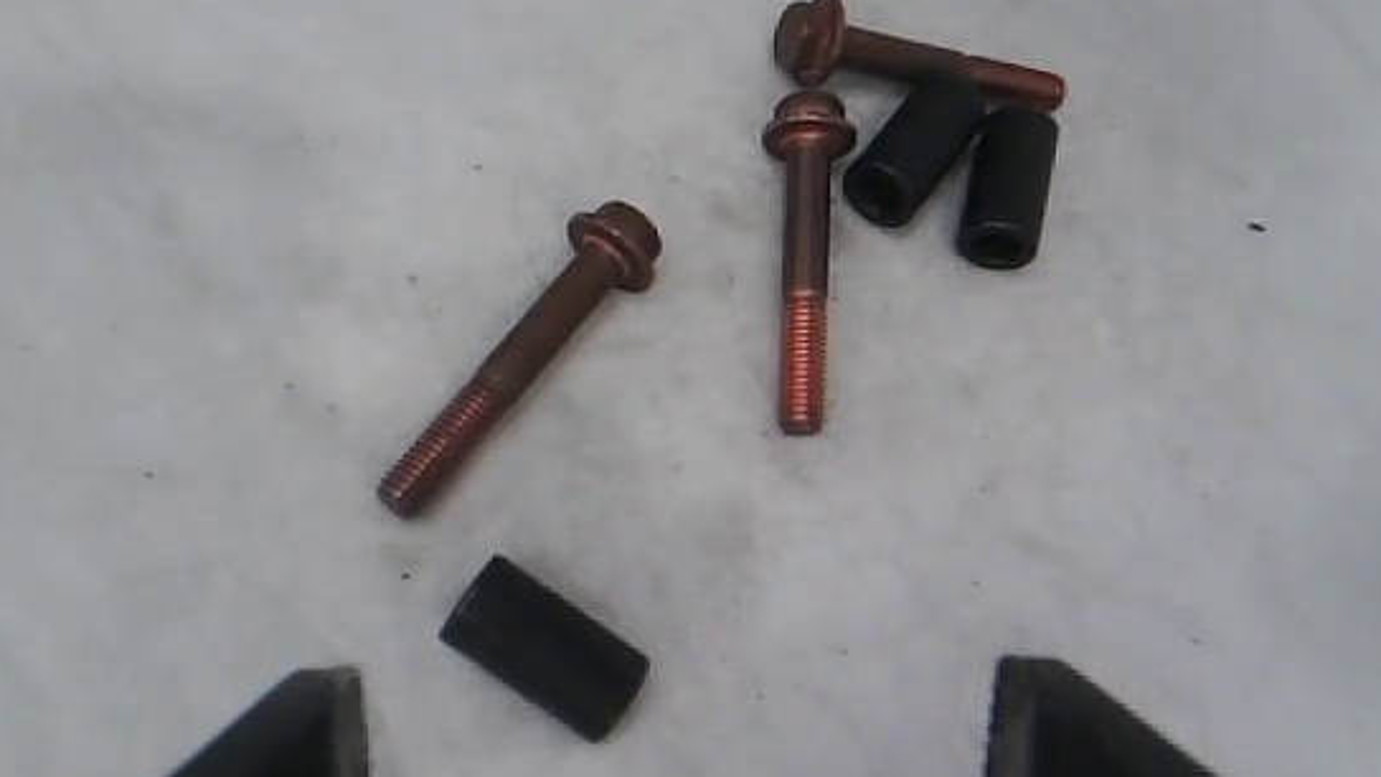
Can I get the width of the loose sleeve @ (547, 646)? 0.7 in
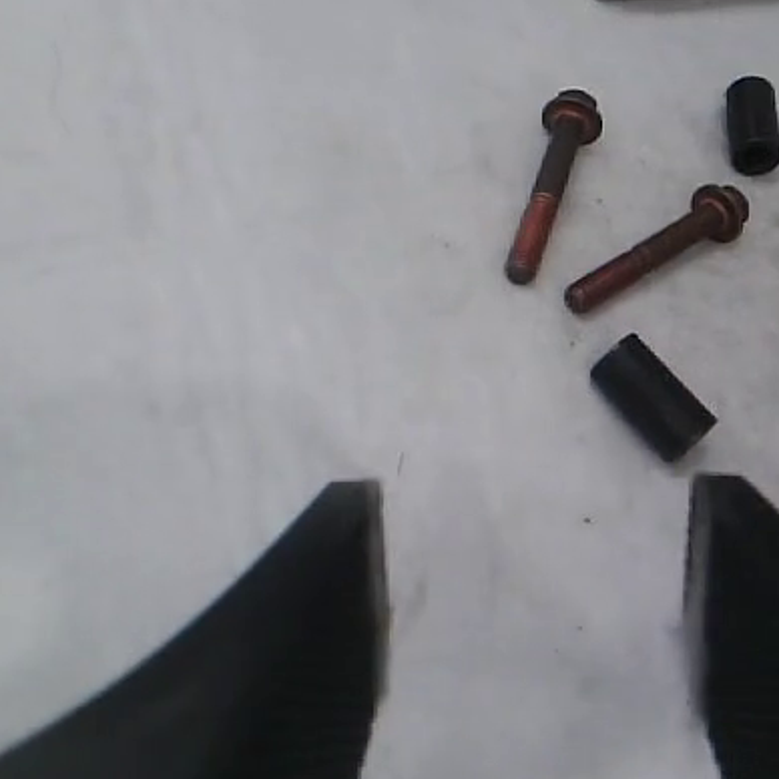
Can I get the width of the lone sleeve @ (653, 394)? 0.7 in
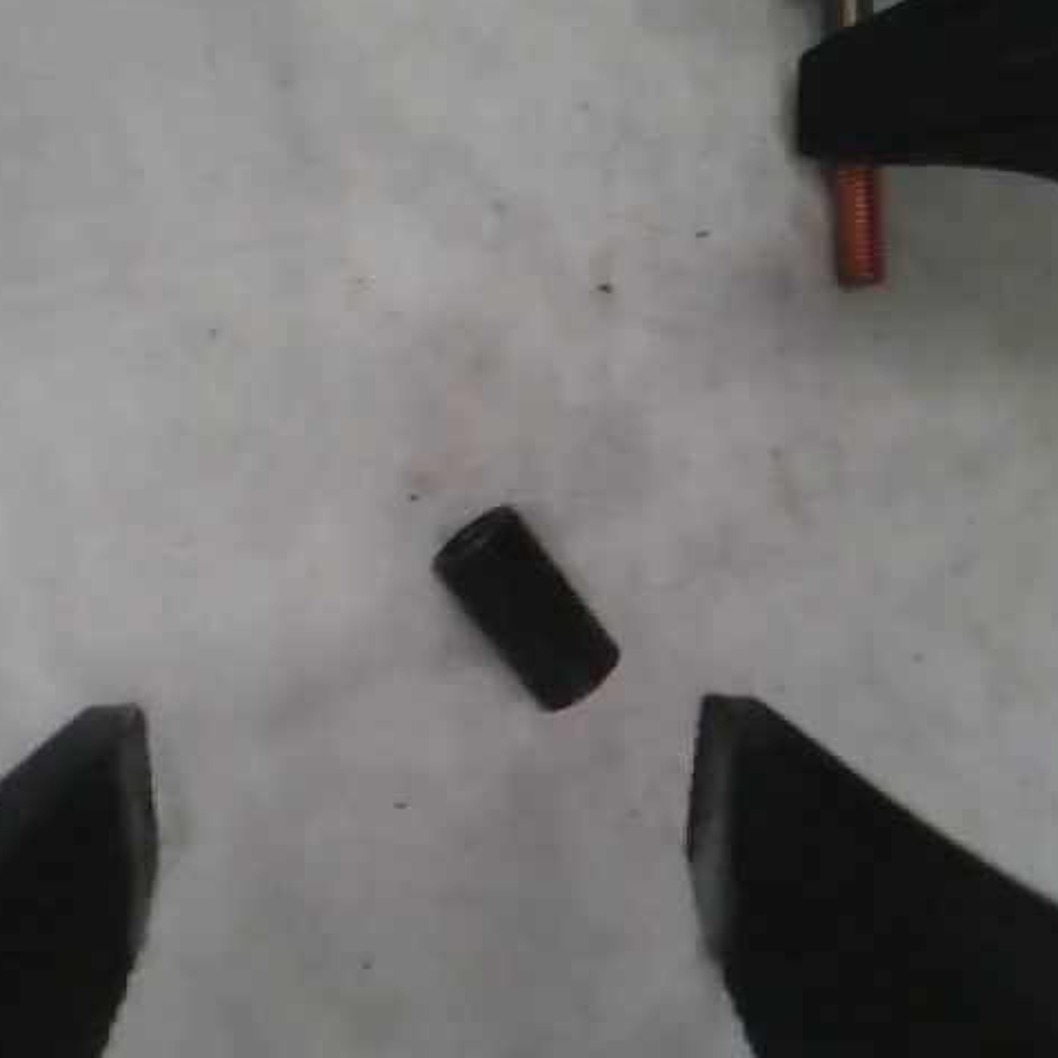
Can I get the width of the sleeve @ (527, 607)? 0.7 in
